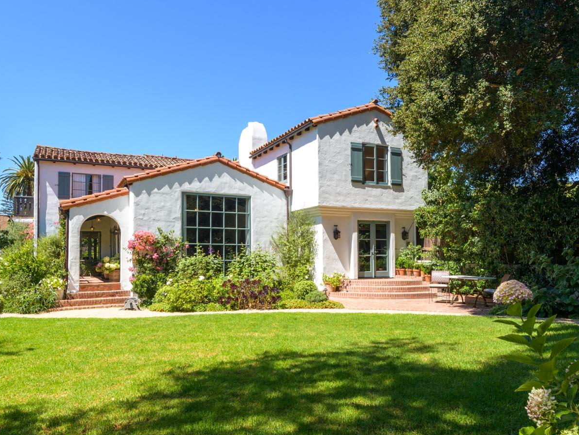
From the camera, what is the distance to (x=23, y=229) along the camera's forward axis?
86.4 feet

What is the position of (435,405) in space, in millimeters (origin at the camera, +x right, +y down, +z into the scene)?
(1390, 1790, 4007)

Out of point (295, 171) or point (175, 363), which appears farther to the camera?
point (295, 171)

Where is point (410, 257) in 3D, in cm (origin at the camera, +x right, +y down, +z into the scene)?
(497, 169, 1781)

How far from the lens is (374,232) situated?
1776 cm

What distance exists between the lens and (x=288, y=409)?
155 inches

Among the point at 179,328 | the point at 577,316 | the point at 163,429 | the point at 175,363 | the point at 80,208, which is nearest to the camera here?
the point at 163,429

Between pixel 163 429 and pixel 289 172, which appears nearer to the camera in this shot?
pixel 163 429

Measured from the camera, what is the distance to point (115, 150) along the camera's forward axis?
972 inches

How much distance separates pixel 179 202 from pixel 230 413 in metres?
11.8

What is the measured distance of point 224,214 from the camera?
51.4 ft

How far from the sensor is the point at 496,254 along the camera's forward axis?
1340cm

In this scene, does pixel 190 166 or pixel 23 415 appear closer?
pixel 23 415

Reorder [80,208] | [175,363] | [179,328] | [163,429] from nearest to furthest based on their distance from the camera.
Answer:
1. [163,429]
2. [175,363]
3. [179,328]
4. [80,208]

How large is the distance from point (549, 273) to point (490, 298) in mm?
2481

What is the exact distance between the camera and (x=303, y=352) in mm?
6318

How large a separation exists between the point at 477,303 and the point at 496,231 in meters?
2.34

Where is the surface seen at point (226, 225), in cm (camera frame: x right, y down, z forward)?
(-228, 35, 1566)

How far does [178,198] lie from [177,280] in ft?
9.68

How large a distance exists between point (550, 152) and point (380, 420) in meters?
12.6

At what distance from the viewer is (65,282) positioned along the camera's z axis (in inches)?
546

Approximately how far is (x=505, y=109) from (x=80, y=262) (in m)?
15.1

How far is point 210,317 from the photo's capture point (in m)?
10.5
